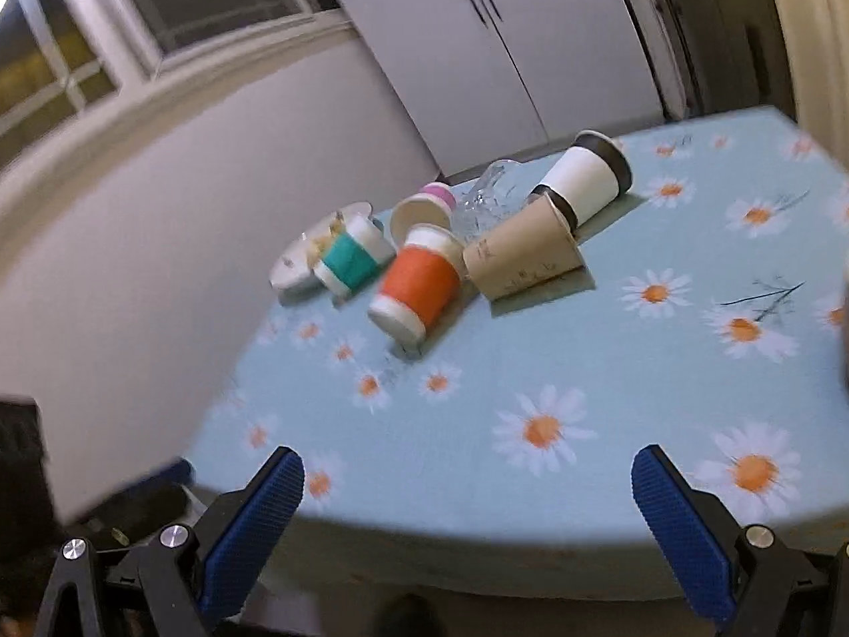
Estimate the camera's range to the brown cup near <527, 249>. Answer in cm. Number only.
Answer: 31.2
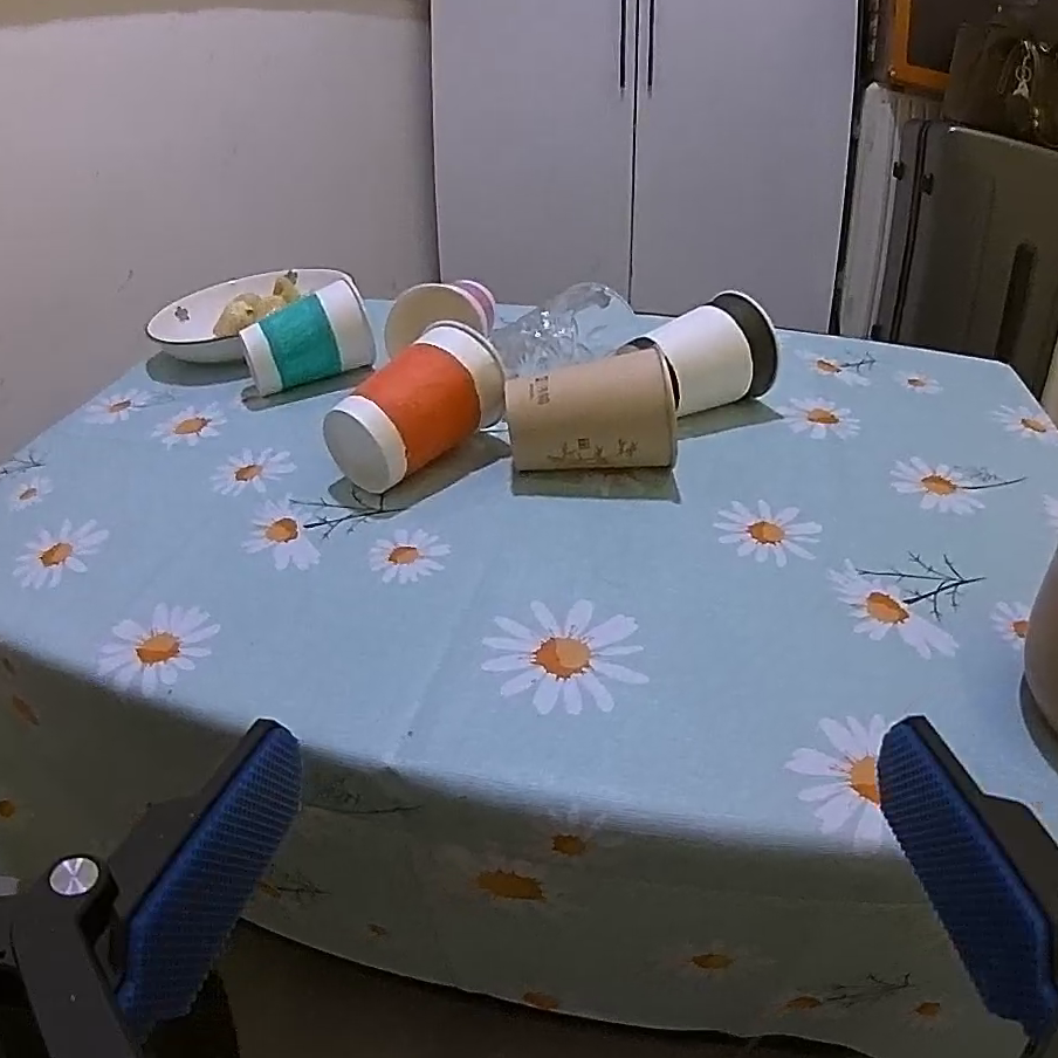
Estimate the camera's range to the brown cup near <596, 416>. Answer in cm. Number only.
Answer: 37.2
